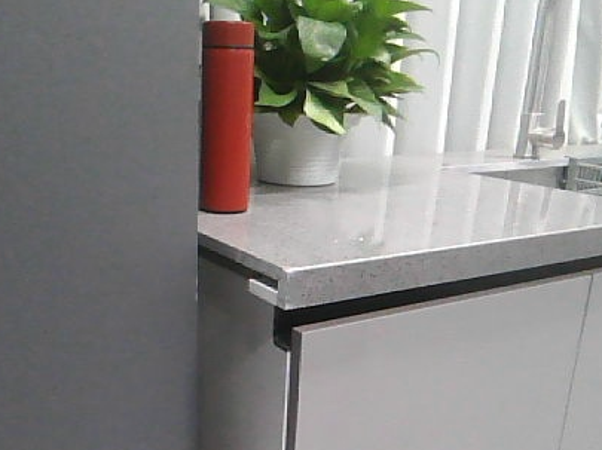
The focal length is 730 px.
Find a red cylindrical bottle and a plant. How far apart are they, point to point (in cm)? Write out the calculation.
Red cylindrical bottle: pixel (223, 162), depth ≈ 95.4 cm
Plant: pixel (329, 40), depth ≈ 100.5 cm
Gap in the image plane ≈ 22.9 cm
Depth gap = 100.5 - 95.4 = 5.1 cm
Total distance = √(gap in the image plane² + depth gap²) = √(22.9² + 5.1²) = 23.5 cm
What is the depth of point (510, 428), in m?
1.034
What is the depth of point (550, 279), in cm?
99.2
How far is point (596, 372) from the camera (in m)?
1.119
